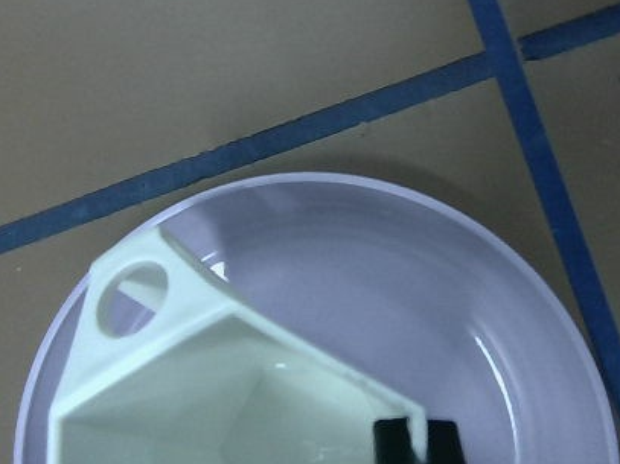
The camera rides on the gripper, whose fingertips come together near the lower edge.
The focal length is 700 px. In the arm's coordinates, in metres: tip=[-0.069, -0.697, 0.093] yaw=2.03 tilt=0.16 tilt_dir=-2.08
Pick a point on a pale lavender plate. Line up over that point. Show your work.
Pale lavender plate: at (486, 321)
Spot straight below the gripper: (426, 373)
Gap right in the picture ~ 0.020 m
Gap up in the picture ~ 0.019 m
Picture right, in the arm's axes = (cos(yaw), sin(yaw)) = (cos(2.03), sin(2.03)) = (-0.443, 0.896)
Picture up, in the arm's axes = (-sin(yaw), cos(yaw)) = (-0.896, -0.443)
Move = gap right * picture right + gap up * picture up = 0.020 * (-0.443, 0.896) + 0.019 * (-0.896, -0.443) = (-0.026, 0.010) m
New position = tip + move = (-0.069, -0.697) + (-0.026, 0.010) = (-0.095, -0.687) m
Distance to move = sqrt((-0.026)**2 + 0.010**2) = 0.028 m
Lined up before the move (within 0.02 m)? 0.028 >= 0.02, so no
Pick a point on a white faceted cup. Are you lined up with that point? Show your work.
White faceted cup: at (197, 443)
Spot straight below the gripper: (426, 373)
Gap right in the picture ~ -0.066 m
Gap up in the picture ~ -0.011 m
Picture right, in the arm's axes = (cos(yaw), sin(yaw)) = (cos(2.03), sin(2.03)) = (-0.443, 0.896)
Picture up, in the arm's axes = (-sin(yaw), cos(yaw)) = (-0.896, -0.443)
Move = gap right * picture right + gap up * picture up = -0.066 * (-0.443, 0.896) + (-0.011) * (-0.896, -0.443) = (0.039, -0.054) m
New position = tip + move = (-0.069, -0.697) + (0.039, -0.054) = (-0.030, -0.751) m
Distance to move = sqrt(0.039**2 + (-0.054)**2) = 0.067 m
Lined up (within 0.02 m)? 0.067 >= 0.02, so no
